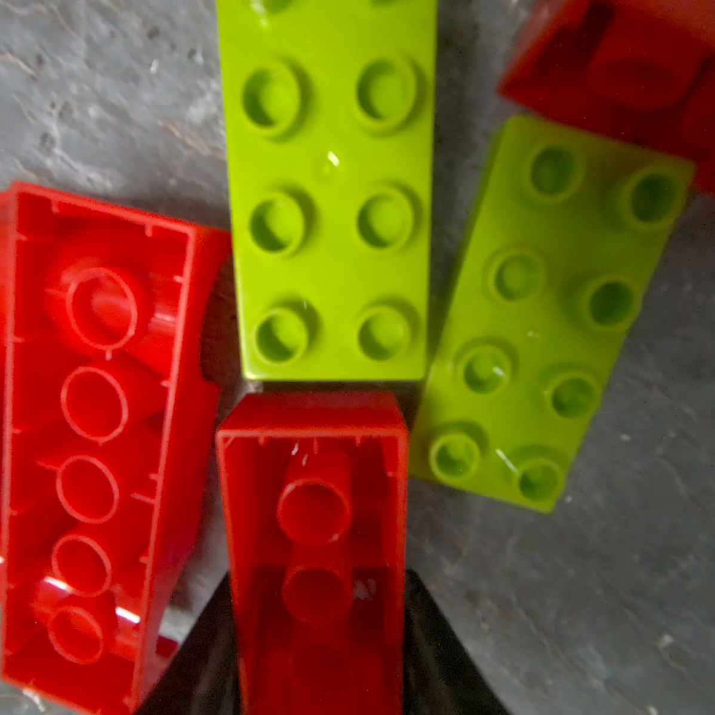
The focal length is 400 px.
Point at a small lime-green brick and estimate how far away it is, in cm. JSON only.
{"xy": [581, 199], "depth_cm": 6.6}
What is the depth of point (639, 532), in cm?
9.0
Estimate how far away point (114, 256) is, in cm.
6.6
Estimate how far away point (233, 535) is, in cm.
7.2
